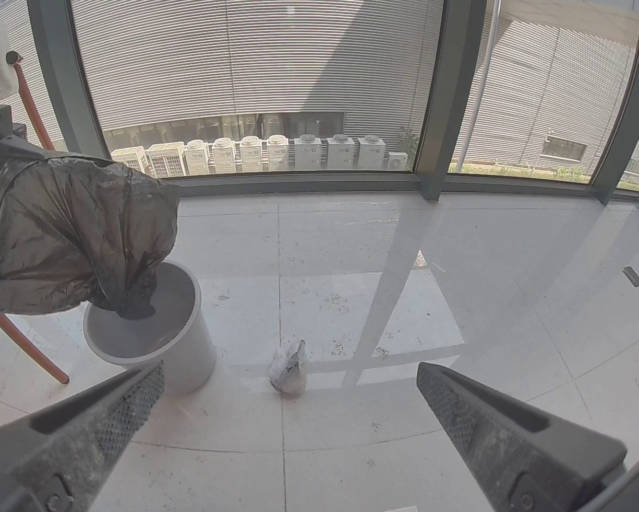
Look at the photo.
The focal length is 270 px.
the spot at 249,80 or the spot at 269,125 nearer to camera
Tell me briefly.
The spot at 249,80, I think.
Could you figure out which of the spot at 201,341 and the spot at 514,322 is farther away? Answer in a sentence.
The spot at 514,322 is farther.
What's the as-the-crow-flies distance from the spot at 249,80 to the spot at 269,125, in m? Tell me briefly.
Estimated: 0.196 m.
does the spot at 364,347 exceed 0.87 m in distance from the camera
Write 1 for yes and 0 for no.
0
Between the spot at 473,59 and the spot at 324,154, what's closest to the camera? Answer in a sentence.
I'd say the spot at 473,59.
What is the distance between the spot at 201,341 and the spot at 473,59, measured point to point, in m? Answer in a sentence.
My estimate is 1.179 m.
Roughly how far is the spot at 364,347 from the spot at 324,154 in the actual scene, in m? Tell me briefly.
approx 0.804 m
